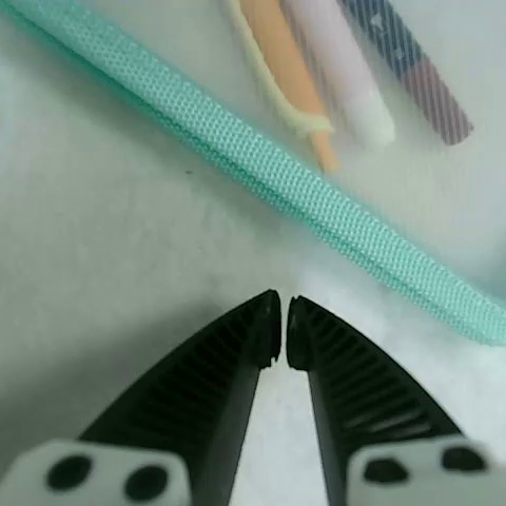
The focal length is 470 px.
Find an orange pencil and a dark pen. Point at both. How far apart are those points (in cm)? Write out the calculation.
Orange pencil: at (291, 79), depth ≈ 14.9 cm
Dark pen: at (410, 62), depth ≈ 15.7 cm
Difference across the image ≈ 4.0 cm
Depth difference = 15.7 - 14.9 = 0.8 cm
Total distance = √(difference across the image² + depth difference²) = √(4.0² + 0.8²) = 4.1 cm
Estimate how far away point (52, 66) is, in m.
0.139
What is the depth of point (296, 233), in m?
0.144
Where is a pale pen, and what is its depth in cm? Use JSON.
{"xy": [344, 90], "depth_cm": 15.1}
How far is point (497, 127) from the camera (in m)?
0.157
